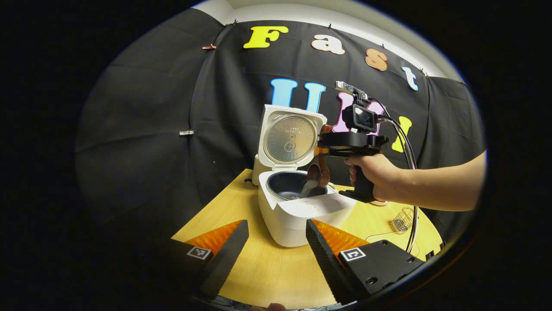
i need the depth for the white rice cooker @ 302,216
Answer:
~25.6 centimetres
Check the photo: how much farther is the dark inner pot @ 286,185 than point 392,167?
Answer:
~35.6 centimetres
Work out how far point 301,127 is from the camera's viewpoint.
Answer:
~44.7 centimetres
Work out how far point 281,61 is from the camera's viewpoint.
Answer:
~63.2 centimetres
How far off is point 266,251 from whoever took this picture?
Answer:
~29.9 centimetres
how far point 227,86 from the dark inner pot @ 286,185
Answer:
~73.0 centimetres
